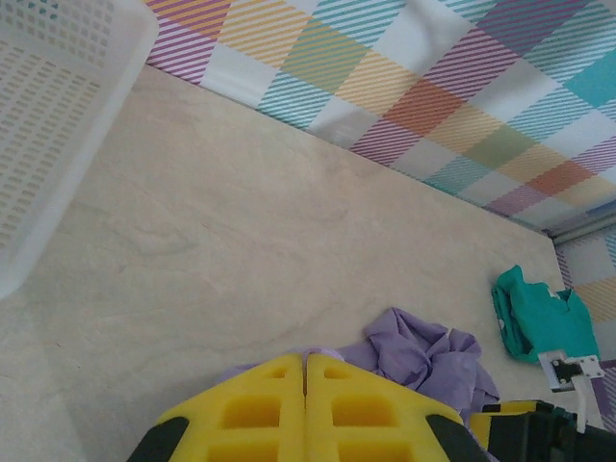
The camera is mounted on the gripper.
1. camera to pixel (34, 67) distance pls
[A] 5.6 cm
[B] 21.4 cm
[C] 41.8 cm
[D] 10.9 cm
[C]
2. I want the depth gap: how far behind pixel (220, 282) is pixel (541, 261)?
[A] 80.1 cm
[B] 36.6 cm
[B]
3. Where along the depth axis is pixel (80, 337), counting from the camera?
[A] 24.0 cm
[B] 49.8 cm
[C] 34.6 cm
[C]
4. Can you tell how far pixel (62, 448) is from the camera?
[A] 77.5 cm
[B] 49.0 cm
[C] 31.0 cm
[C]
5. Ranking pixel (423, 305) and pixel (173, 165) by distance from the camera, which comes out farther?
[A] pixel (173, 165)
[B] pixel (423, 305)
[B]
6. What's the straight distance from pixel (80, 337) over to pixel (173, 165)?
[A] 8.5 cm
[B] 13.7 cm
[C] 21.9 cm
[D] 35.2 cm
[C]
